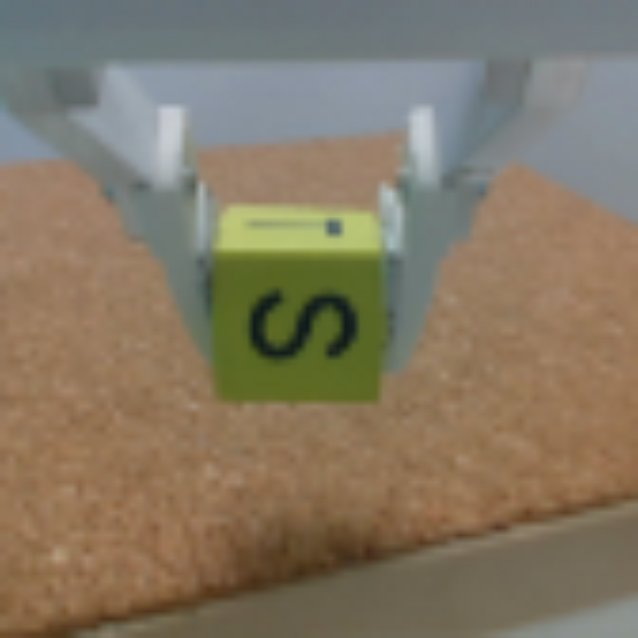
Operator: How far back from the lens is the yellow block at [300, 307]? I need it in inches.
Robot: 6.6
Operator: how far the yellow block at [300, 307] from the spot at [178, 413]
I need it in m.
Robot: 0.106
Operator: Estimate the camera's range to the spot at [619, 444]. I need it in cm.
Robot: 24.5
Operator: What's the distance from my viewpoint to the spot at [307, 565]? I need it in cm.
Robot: 20.2
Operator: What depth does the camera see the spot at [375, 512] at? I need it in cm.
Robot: 21.8
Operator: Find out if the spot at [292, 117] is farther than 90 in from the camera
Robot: No.
